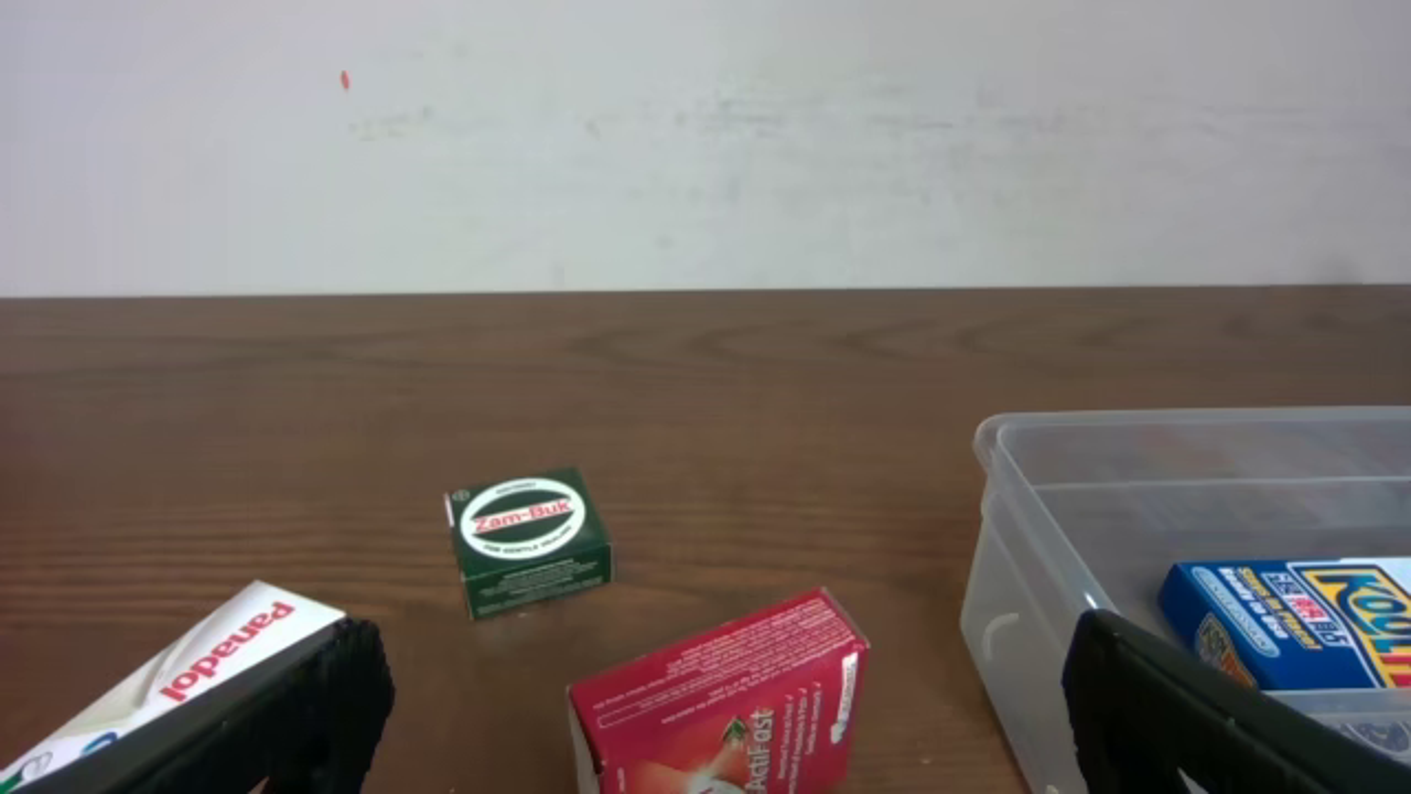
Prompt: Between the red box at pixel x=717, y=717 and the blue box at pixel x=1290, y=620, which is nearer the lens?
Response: the red box

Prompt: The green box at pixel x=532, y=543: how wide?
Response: 6.3 centimeters

